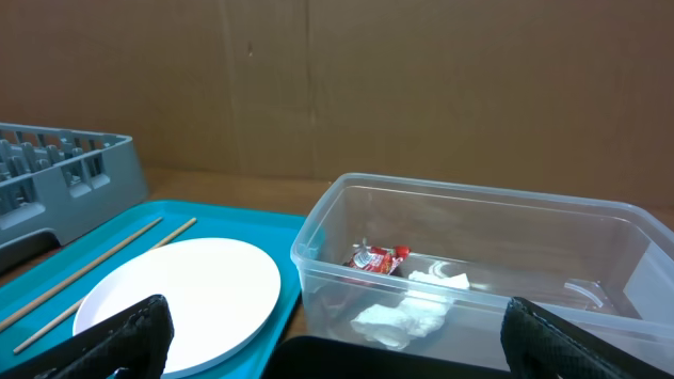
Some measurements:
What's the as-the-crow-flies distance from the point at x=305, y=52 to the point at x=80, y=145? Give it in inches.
Approximately 16.7in.
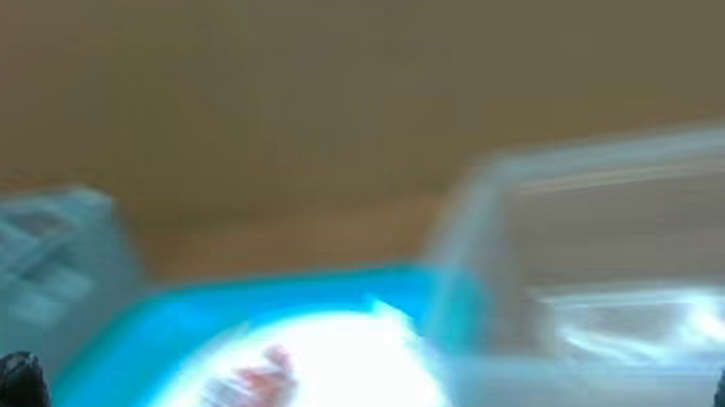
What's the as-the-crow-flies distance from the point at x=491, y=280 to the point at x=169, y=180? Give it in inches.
Approximately 18.7in.
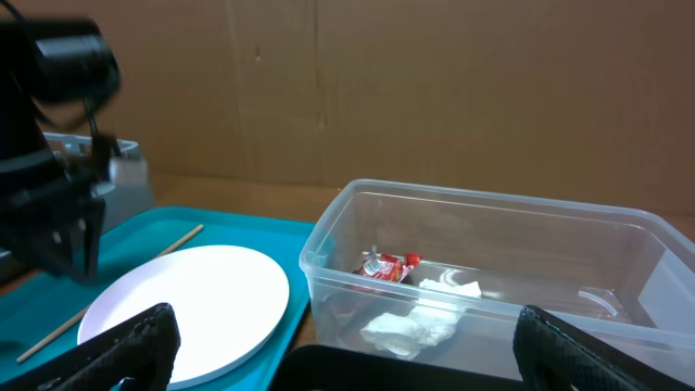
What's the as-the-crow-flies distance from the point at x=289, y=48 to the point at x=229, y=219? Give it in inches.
Approximately 11.2in.
